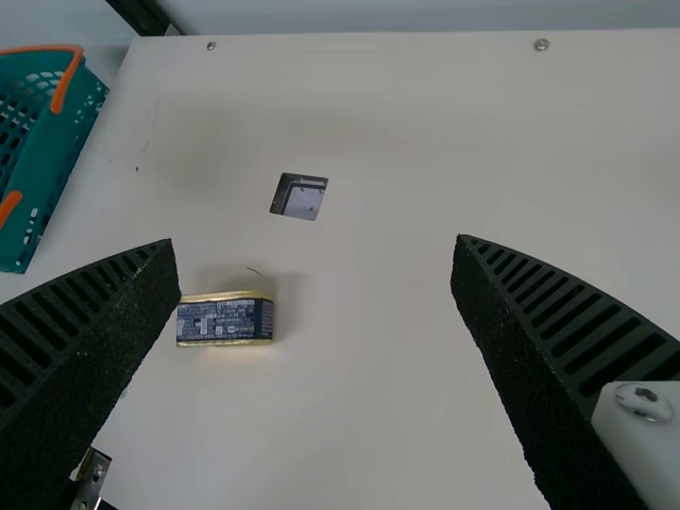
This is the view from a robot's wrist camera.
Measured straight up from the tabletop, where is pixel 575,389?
12.4 inches

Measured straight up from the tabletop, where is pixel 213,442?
0.0 inches

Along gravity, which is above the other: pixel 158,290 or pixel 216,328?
Pixel 158,290

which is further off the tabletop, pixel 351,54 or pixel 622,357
Pixel 622,357

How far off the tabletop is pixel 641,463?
12.8 inches

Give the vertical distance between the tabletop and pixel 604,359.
12.2 inches

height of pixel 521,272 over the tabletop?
11.5 inches

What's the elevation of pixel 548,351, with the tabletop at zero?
12.1 inches

